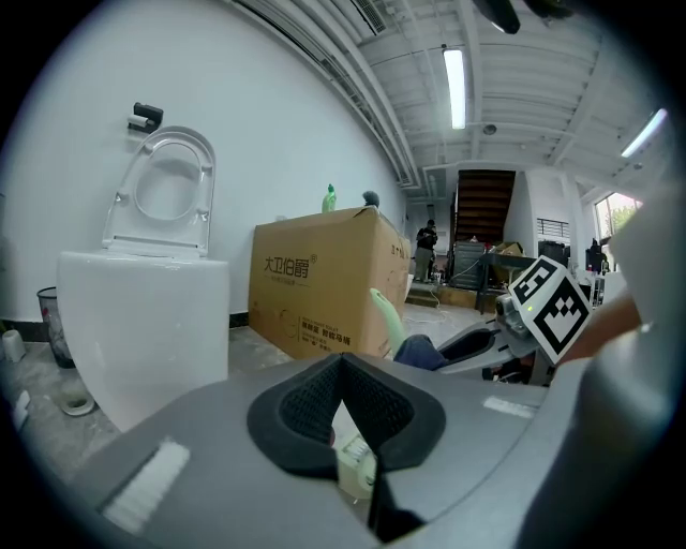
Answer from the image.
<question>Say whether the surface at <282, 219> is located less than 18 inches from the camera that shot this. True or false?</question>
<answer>False</answer>
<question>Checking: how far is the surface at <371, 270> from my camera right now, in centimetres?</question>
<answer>The camera is 50.5 centimetres from the surface at <371, 270>.</answer>
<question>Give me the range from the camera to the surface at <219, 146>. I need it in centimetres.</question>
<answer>It's roughly 64.1 centimetres from the lens.</answer>
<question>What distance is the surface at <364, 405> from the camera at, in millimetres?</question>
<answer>Around 73 millimetres.</answer>
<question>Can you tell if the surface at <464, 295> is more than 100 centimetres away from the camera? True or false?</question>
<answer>True</answer>
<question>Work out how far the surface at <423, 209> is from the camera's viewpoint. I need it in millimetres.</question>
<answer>I'd say 4187 millimetres.</answer>
